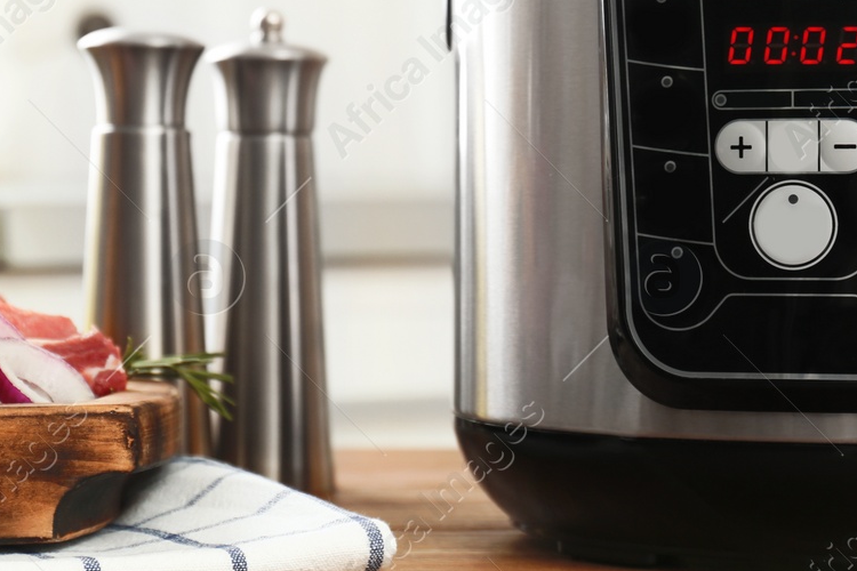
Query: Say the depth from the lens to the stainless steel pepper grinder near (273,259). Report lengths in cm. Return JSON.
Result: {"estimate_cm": 93.1}
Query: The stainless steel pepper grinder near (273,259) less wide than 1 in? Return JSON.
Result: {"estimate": false}
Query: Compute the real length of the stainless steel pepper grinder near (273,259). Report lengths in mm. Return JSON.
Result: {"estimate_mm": 184}
